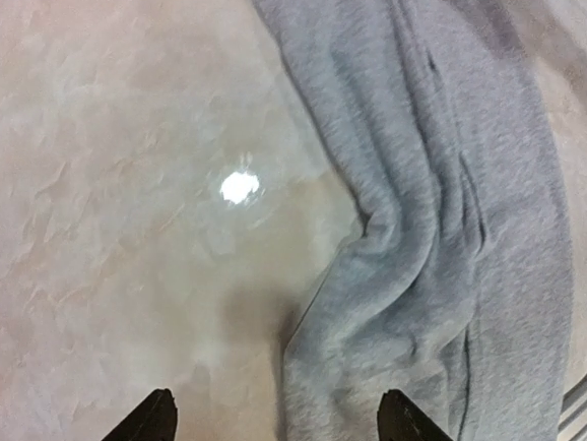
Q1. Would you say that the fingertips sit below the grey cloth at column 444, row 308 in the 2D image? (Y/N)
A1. Y.

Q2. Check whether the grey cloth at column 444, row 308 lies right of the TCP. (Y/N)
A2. Y

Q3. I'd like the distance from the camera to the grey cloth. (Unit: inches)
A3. Roughly 7.0 in.

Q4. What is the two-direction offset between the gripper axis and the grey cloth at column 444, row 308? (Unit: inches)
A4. Right: 3.7 in and down: 1.1 in.

